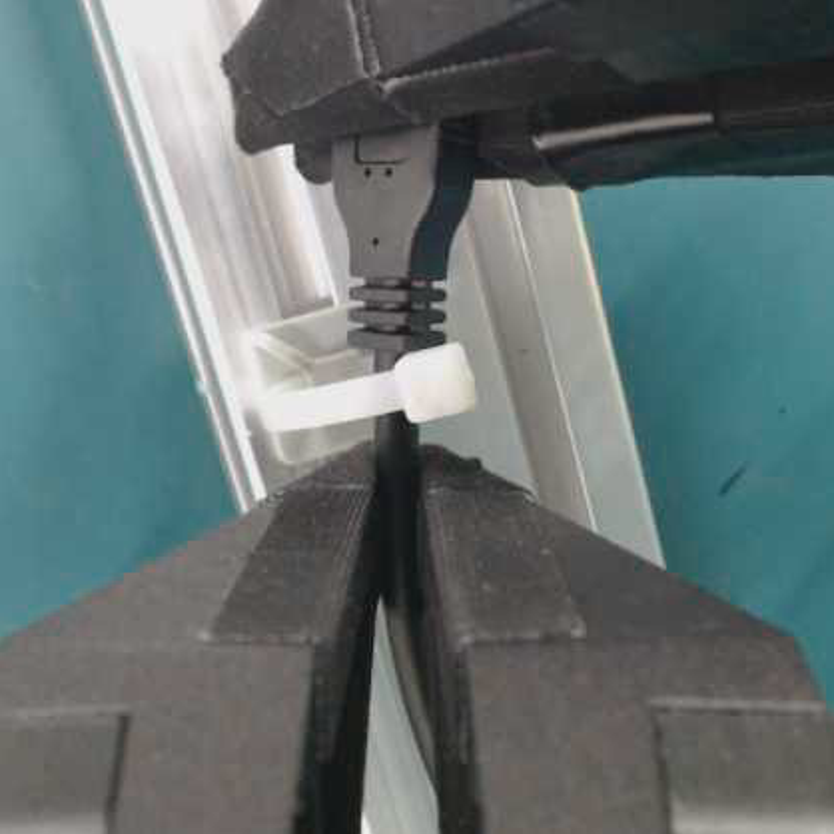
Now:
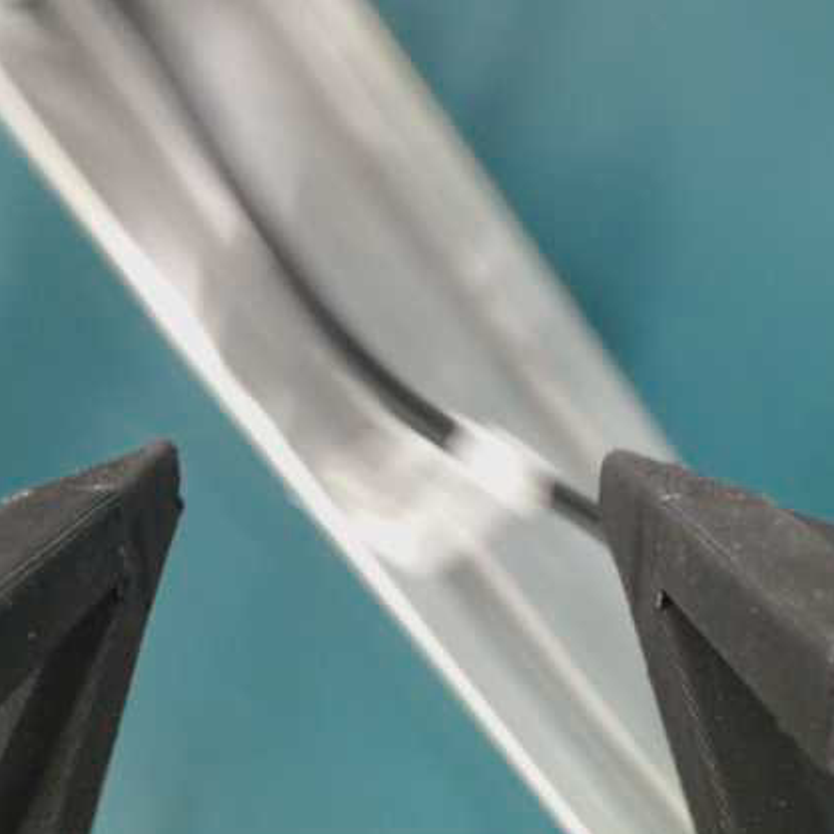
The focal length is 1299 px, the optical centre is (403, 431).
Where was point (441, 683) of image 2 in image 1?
out of view
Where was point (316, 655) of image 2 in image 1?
out of view
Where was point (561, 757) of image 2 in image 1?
out of view
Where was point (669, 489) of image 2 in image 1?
on the gripper
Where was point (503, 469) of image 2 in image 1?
out of view
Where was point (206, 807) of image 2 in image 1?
out of view
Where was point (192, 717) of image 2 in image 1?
out of view
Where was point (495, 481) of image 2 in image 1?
out of view
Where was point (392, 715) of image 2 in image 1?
out of view
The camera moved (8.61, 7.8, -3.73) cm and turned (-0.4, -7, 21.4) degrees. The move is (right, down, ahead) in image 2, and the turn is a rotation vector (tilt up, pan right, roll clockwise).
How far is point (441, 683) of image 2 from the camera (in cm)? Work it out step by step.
In image 1: out of view, so can't triangulate
Depth by eye ≈ 27.5 cm
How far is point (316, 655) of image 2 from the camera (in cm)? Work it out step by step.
In image 1: out of view, so can't triangulate
Depth by eye ≈ 27.0 cm
